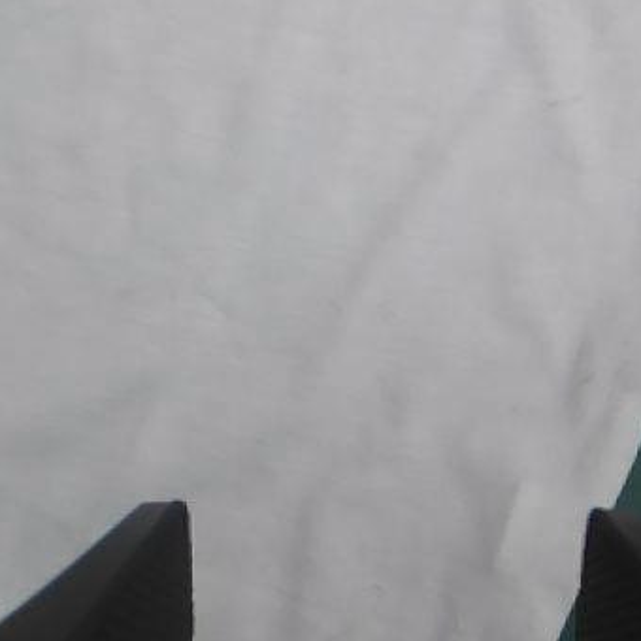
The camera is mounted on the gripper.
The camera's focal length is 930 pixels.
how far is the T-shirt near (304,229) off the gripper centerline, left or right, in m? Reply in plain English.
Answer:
Something like 0.020 m to the left.
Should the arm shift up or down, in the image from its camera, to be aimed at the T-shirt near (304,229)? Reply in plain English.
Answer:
Move the hand up.
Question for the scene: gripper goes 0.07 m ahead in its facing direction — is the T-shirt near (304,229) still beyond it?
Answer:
Yes
